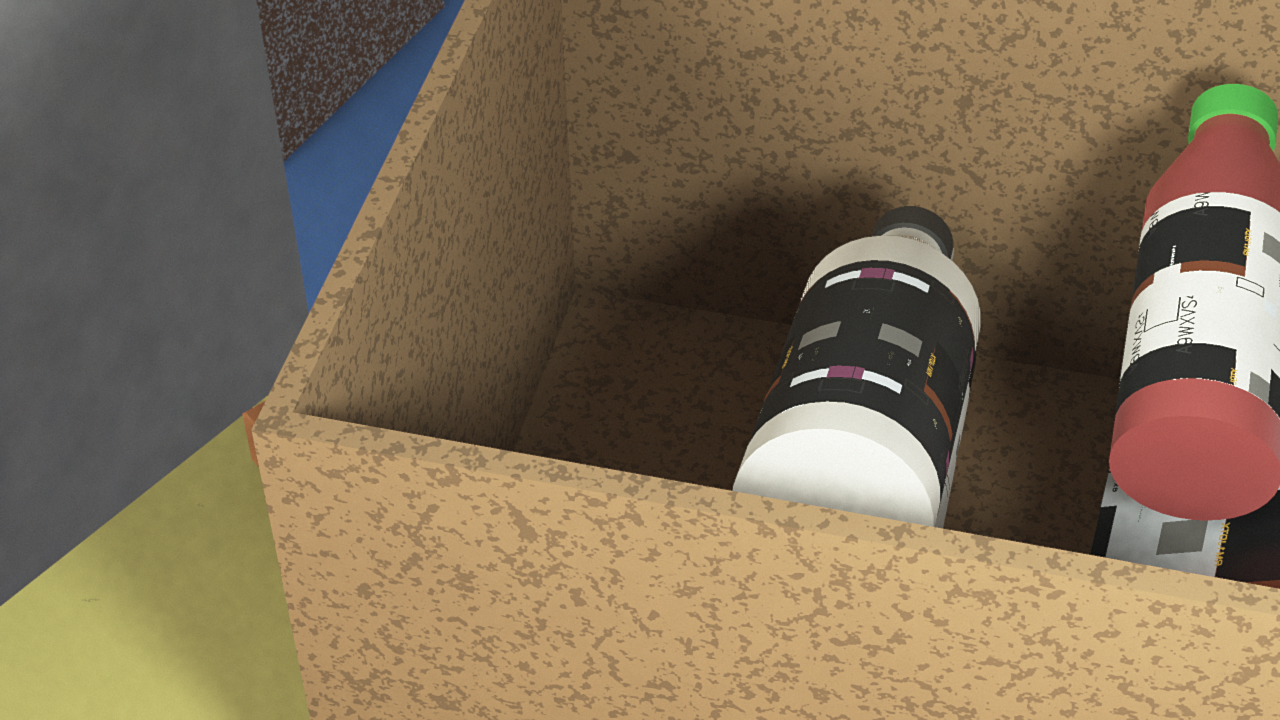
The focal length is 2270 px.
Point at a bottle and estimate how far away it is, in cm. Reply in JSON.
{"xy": [871, 377], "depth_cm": 69.7}
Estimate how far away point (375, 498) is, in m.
0.657
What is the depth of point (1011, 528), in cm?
90.0
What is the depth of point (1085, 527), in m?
0.900
